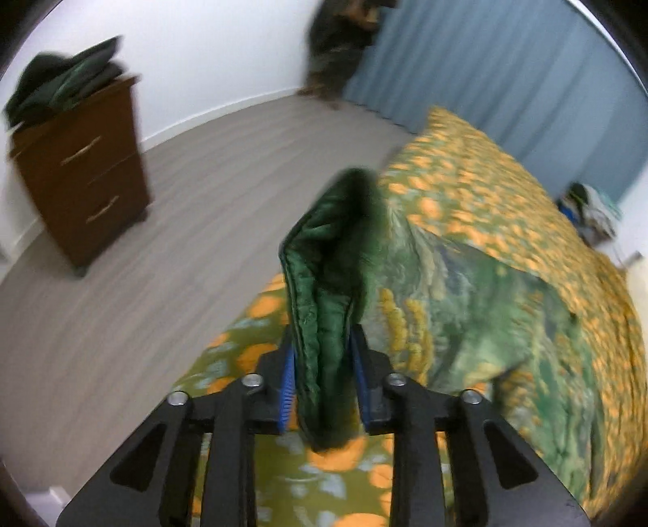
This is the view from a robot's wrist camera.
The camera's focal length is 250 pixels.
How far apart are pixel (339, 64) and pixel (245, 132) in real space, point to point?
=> 0.95 metres
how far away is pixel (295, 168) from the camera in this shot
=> 1.31 metres
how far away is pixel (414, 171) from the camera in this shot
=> 0.55 metres
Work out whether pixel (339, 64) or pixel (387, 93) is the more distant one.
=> pixel (387, 93)
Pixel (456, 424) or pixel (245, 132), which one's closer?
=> pixel (456, 424)
